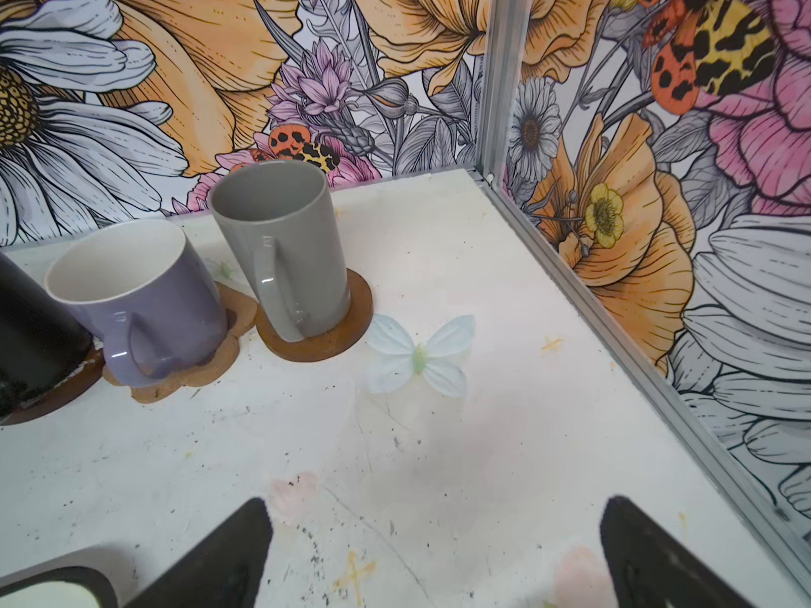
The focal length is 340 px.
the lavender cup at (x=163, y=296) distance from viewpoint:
24.0 cm
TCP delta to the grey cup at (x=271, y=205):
13.1 cm to the left, 4.1 cm up, 22.9 cm forward
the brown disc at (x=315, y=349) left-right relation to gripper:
left
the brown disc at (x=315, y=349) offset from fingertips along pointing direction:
20.1 cm
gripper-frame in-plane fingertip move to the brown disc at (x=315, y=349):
10.4 cm to the left, 7.0 cm down
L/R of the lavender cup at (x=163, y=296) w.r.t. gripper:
left
